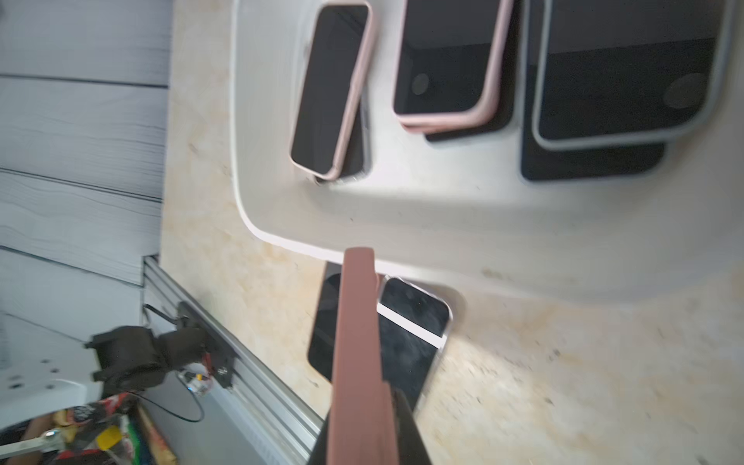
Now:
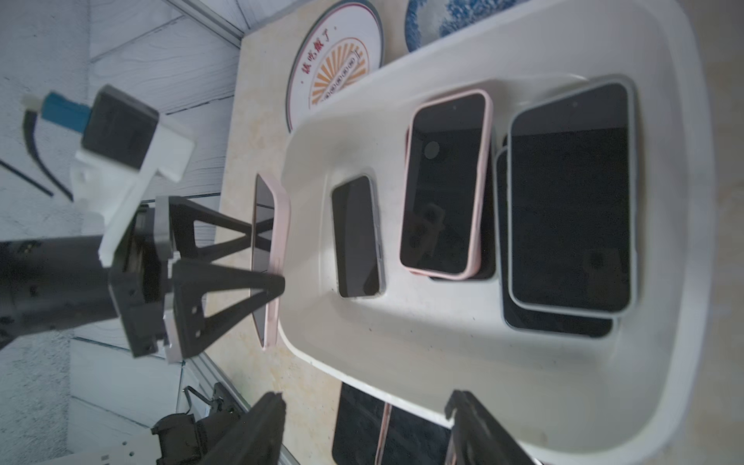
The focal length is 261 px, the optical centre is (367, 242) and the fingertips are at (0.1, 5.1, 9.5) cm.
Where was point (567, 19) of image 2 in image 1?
out of view
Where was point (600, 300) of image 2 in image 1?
[658, 117]
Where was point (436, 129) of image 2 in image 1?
out of view
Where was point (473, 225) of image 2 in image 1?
[496, 34]
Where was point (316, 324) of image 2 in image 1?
[286, 213]
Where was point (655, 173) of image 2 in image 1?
out of view
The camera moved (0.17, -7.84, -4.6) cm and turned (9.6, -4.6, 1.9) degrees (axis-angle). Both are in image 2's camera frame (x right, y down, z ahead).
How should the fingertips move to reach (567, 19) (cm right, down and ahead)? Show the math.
In image 1: out of view, so can't triangulate
Estimated depth ≈ 17.0 cm
Right of the camera ≈ 13.0 cm
Down from the camera ≈ -13.6 cm
Offset = (right, down, depth) − fingertips = (13.0, -13.6, 17.0) − (0.1, 5.1, 9.5) = (12.9, -18.7, 7.5) cm
Between the fingers? no
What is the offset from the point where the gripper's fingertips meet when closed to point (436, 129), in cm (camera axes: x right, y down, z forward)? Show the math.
In image 1: out of view, so can't triangulate
Estimated depth ≈ 24.2 cm
Right of the camera ≈ 6.4 cm
Down from the camera ≈ -9.8 cm
Offset = (right, down, depth) − fingertips = (6.4, -9.8, 24.2) − (0.1, 5.1, 9.5) = (6.3, -14.9, 14.7) cm
Between the fingers? no
